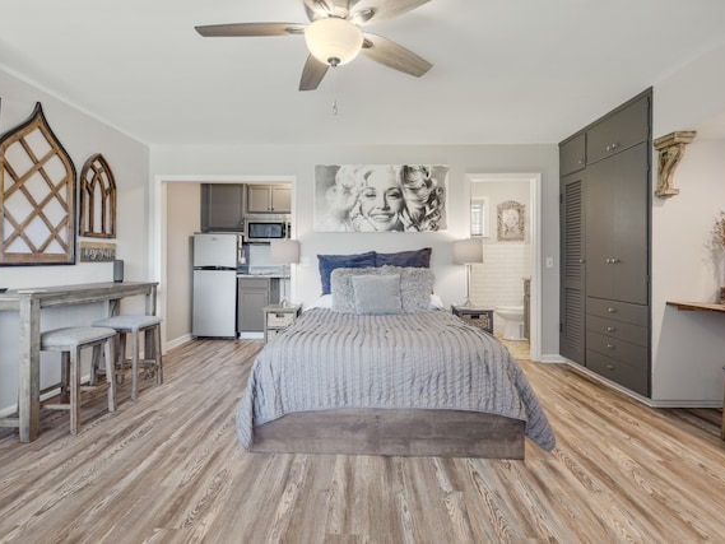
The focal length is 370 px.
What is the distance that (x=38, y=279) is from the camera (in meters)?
2.91

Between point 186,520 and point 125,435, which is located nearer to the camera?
point 186,520

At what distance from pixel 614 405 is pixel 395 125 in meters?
3.14

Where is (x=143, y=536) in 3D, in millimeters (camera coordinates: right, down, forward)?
(-892, 1076, 1500)

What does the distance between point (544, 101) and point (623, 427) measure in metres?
2.61

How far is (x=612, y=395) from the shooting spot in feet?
10.6

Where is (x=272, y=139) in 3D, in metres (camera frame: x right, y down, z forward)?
(-1.02, -1.49, 4.20)

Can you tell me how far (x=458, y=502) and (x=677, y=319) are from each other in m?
2.44

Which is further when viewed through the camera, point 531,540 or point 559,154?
point 559,154

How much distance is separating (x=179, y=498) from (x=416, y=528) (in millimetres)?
1107

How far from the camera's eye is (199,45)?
2364 mm

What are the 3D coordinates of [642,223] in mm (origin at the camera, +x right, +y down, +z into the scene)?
(2274, -394, 3083)

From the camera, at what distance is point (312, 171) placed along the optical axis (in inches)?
173

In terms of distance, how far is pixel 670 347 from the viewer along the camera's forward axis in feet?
9.72

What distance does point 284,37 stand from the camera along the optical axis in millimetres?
2305

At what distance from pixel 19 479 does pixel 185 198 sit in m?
3.87

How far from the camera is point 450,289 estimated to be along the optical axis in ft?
14.2

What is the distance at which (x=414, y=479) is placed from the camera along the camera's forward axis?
6.33ft

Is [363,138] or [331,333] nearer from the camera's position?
[331,333]

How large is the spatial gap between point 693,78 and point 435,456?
310cm

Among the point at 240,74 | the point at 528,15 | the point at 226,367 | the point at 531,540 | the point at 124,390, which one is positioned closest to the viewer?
the point at 531,540

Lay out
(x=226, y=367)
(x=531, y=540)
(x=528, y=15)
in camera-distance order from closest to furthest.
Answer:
(x=531, y=540), (x=528, y=15), (x=226, y=367)

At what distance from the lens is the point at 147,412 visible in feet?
9.08
